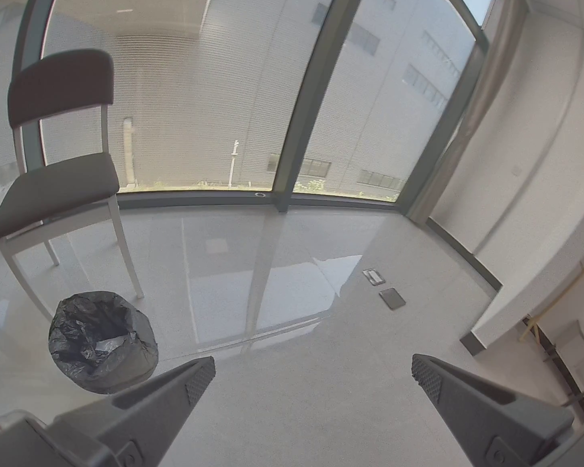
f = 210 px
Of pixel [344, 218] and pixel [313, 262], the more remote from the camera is pixel [344, 218].
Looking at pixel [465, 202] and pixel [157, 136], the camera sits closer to pixel [157, 136].
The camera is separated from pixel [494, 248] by 148.6 centimetres.
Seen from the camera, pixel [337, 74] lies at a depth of 110.7 centimetres.
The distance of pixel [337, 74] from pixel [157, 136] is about 109.0 centimetres.
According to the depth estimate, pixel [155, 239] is 92.2 centimetres from the camera.
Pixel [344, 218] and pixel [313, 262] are 64.9 centimetres apart.
